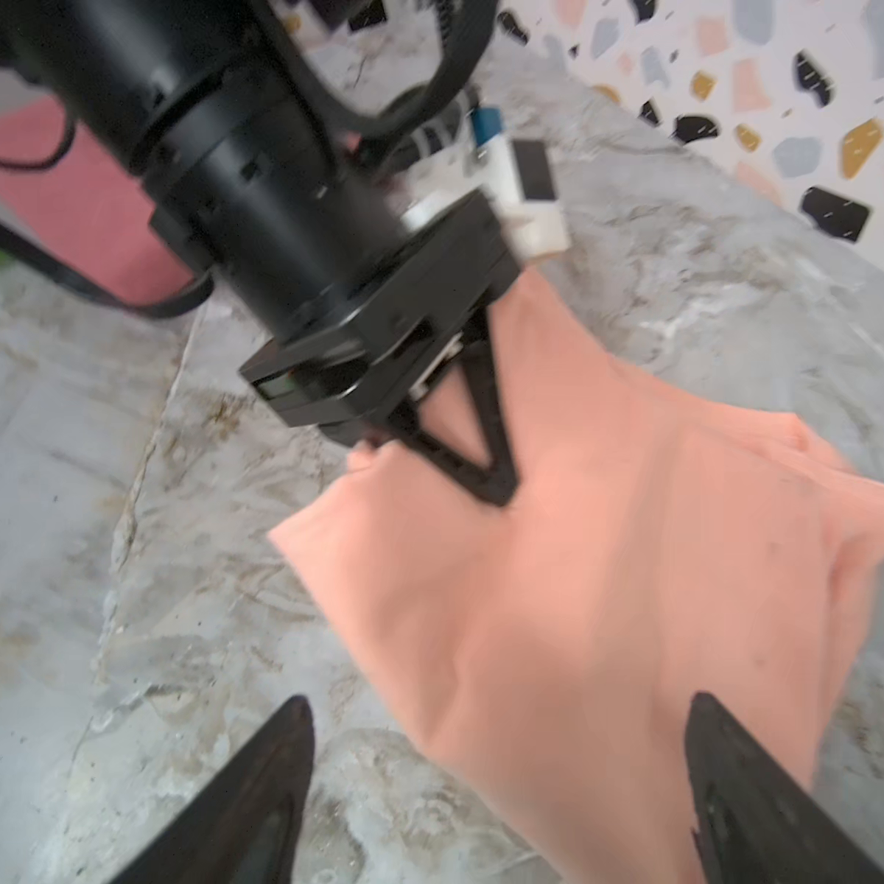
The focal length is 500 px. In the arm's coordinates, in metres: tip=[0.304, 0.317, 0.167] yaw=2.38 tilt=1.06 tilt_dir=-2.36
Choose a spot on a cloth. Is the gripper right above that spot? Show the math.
Cloth: pixel (82, 204)
Going straight down, the gripper lands at: (477, 760)
Gap right in the picture ≈ -0.257 m
Gap up in the picture ≈ 0.281 m
Picture right, in the arm's axes = (cos(yaw), sin(yaw)) = (cos(2.38), sin(2.38)) = (-0.724, 0.690)
Picture up, in the arm's axes = (-sin(yaw), cos(yaw)) = (-0.690, -0.724)
Move = gap right × picture right + gap up × picture up = -0.257 × (-0.724, 0.690) + 0.281 × (-0.690, -0.724) = (-0.008, -0.381) m
Goal = tip + move = (0.304, 0.317) + (-0.008, -0.381) = (0.296, -0.064) m
Distance to move = √((-0.008)² + (-0.381)²) = 0.381 m
Lined up (within 0.02 m)? 0.381 ≥ 0.02, so no
